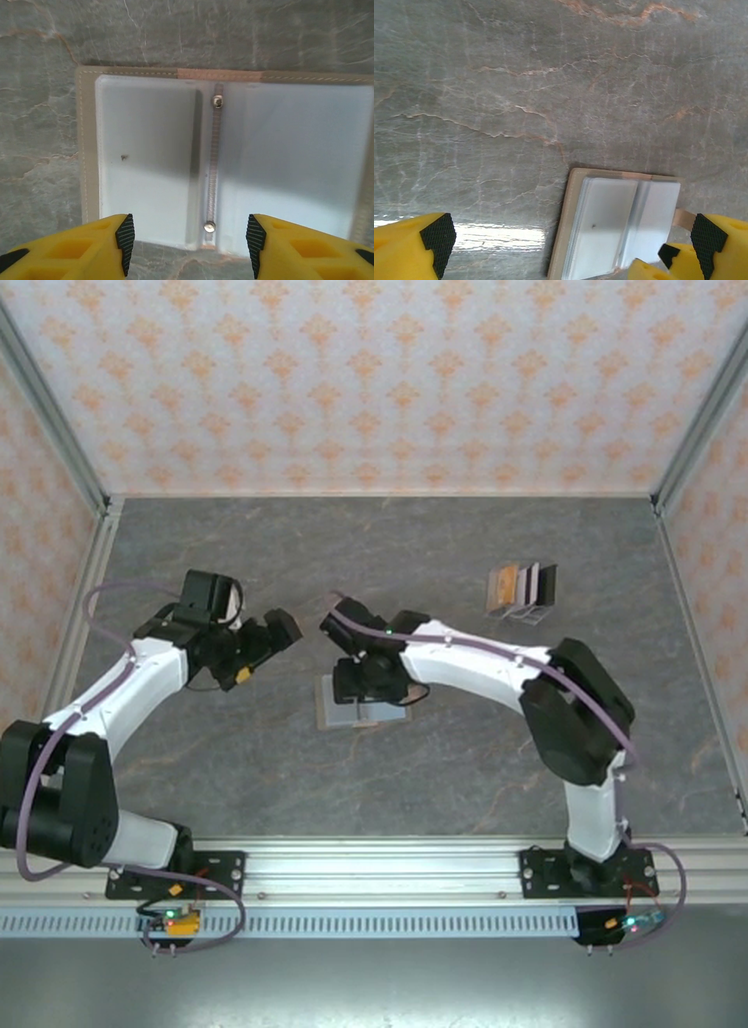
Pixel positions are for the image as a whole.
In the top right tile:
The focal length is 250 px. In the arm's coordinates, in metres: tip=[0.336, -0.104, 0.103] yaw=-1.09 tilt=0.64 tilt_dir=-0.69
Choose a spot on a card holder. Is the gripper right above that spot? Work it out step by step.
Card holder: at (604, 228)
Spot straight below the gripper: (499, 162)
Error right in the picture ≈ 0.085 m
Error up in the picture ≈ -0.076 m
Picture right, in the arm's axes = (cos(yaw), sin(yaw)) = (cos(-1.09), sin(-1.09)) = (0.462, -0.887)
Picture up, in the arm's axes = (-sin(yaw), cos(yaw)) = (0.887, 0.462)
Move = error right × picture right + error up × picture up = 0.085 × (0.462, -0.887) + (-0.076) × (0.887, 0.462) = (-0.028, -0.111) m
New position = tip + move = (0.336, -0.104) + (-0.028, -0.111) = (0.308, -0.215) m
Length of the move = √((-0.028)² + (-0.111)²) = 0.114 m
Lined up (within 0.02 m)? 0.114 ≥ 0.02, so no
